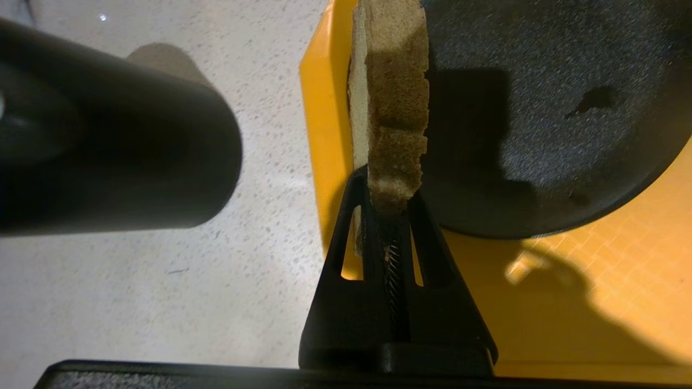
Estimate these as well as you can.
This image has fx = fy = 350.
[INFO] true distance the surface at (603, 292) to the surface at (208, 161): 11 inches
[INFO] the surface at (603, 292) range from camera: 9 inches
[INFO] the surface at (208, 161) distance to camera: 10 inches
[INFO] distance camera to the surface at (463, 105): 9 inches
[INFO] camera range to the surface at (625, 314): 8 inches
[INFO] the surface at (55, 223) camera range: 7 inches
